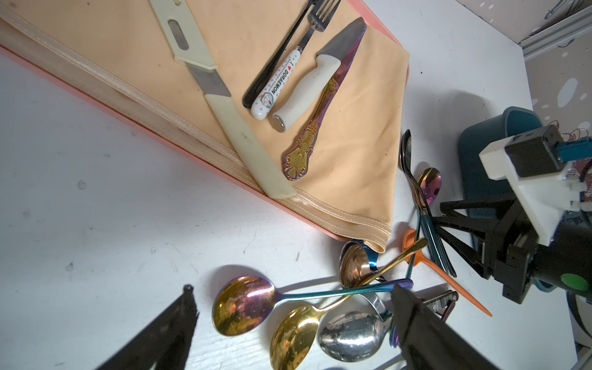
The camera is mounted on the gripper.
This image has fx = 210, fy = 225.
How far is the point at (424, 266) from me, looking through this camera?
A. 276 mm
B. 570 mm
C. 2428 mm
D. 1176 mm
A. 276 mm
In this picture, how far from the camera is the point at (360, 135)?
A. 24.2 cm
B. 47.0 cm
A. 24.2 cm
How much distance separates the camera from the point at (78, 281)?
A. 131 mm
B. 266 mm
A. 131 mm
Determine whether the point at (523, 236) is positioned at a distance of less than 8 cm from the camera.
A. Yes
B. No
B. No
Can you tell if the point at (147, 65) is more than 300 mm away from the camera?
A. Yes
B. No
B. No
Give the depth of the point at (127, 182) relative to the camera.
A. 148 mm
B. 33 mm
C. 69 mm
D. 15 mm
A. 148 mm
